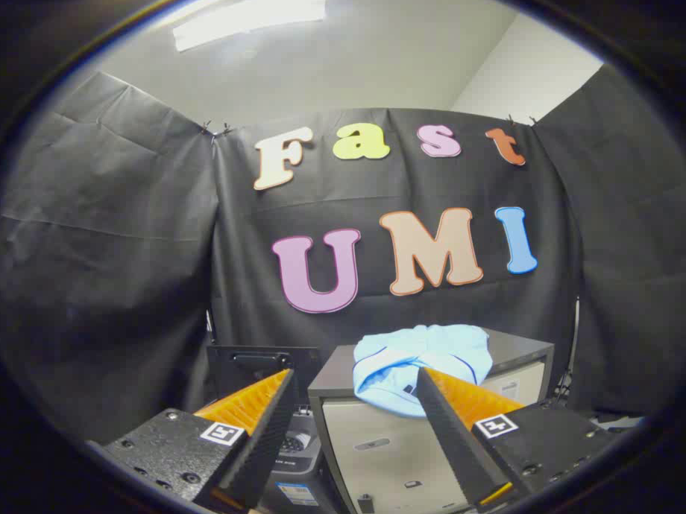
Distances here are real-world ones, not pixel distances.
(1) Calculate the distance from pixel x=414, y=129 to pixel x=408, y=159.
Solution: approximately 22.3 centimetres
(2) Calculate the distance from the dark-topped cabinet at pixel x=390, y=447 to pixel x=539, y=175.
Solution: approximately 130.5 centimetres
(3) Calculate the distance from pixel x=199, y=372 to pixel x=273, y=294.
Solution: approximately 41.6 centimetres
